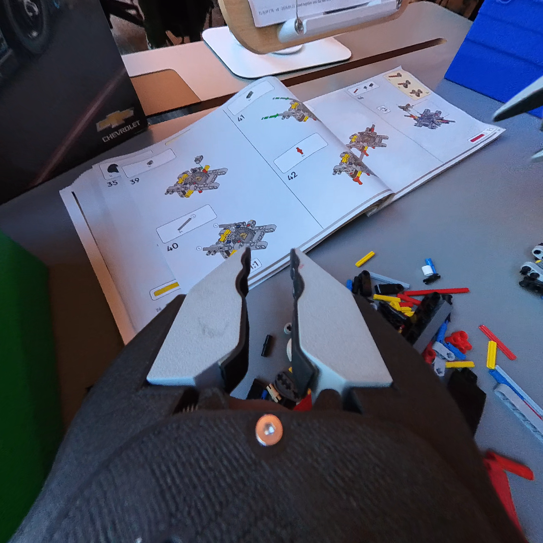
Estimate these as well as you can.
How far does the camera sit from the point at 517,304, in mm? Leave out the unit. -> 209
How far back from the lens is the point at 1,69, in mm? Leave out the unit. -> 168
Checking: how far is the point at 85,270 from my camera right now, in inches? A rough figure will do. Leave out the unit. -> 8
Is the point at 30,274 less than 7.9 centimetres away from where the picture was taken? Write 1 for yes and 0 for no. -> 0
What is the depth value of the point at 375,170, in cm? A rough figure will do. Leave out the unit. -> 27
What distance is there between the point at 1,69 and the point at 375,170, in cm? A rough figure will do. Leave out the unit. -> 34
